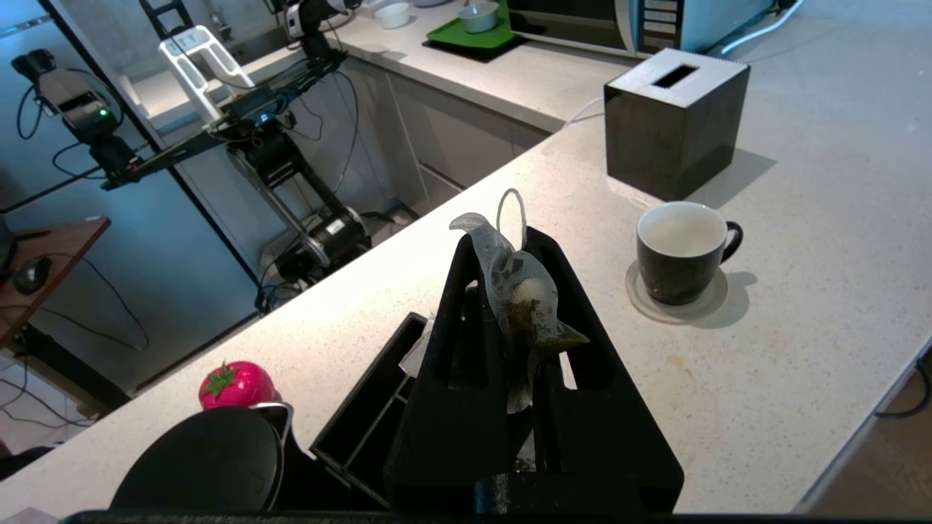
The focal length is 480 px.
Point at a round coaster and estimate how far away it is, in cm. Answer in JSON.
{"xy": [658, 311], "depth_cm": 54.8}
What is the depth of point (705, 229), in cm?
50.0
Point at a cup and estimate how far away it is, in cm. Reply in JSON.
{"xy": [684, 244], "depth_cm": 50.1}
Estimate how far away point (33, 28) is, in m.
1.178
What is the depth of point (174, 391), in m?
0.615
